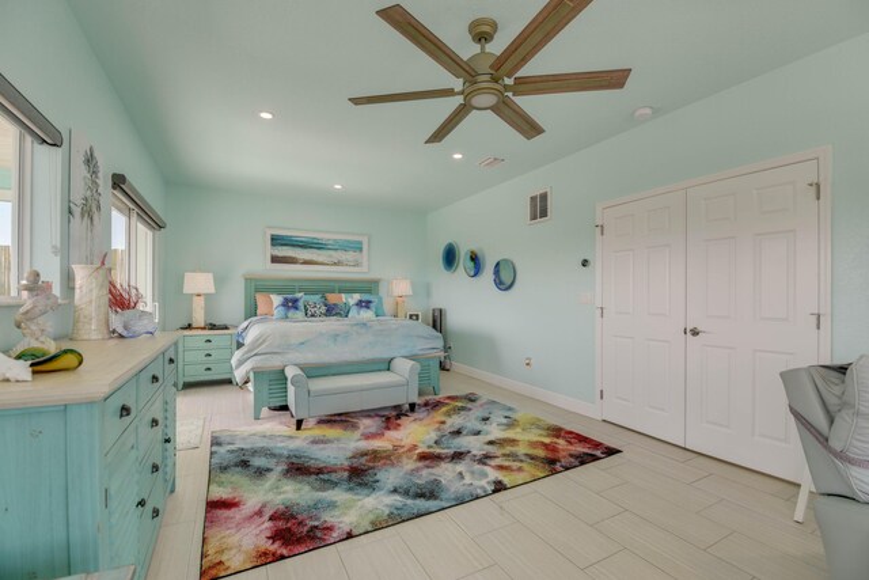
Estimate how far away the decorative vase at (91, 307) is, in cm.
181.2
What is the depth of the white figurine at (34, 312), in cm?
127.0
